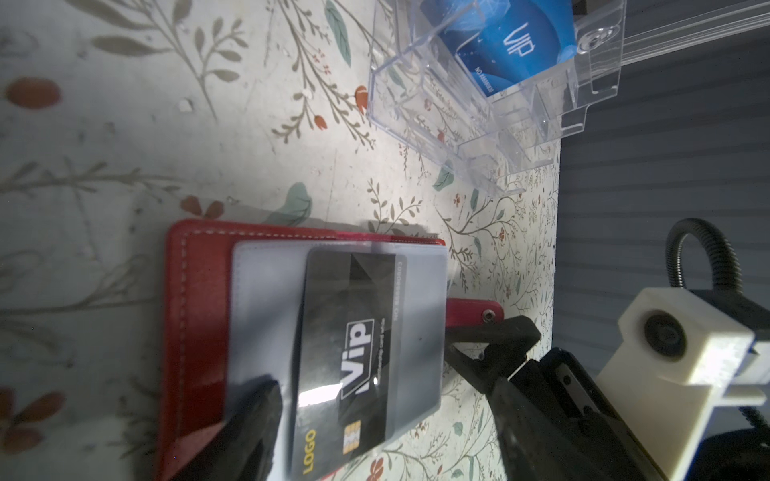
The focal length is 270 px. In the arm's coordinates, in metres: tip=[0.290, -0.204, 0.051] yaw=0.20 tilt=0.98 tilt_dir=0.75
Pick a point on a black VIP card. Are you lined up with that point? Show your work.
Black VIP card: at (349, 281)
Where the gripper would land if lowered straight down: (345, 374)
Error right in the image ≈ 0.002 m
Error up in the image ≈ 0.034 m
Image right, in the arm's axes = (cos(yaw), sin(yaw)) = (cos(0.20), sin(0.20)) = (0.980, 0.199)
Image up, in the arm's axes = (-sin(yaw), cos(yaw)) = (-0.199, 0.980)
Move = error right × image right + error up × image up = 0.002 × (0.980, 0.199) + 0.034 × (-0.199, 0.980) = (-0.005, 0.034) m
Goal = tip + move = (0.290, -0.204) + (-0.005, 0.034) = (0.285, -0.170) m
Length of the move = √((-0.005)² + 0.034²) = 0.034 m
Lined up (within 0.02 m)? 0.034 ≥ 0.02, so no
